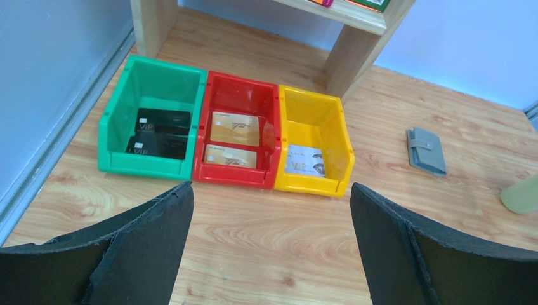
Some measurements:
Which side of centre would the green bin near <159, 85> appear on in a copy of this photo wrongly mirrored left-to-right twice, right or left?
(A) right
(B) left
(B) left
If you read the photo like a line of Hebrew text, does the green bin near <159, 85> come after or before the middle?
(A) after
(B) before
(A) after
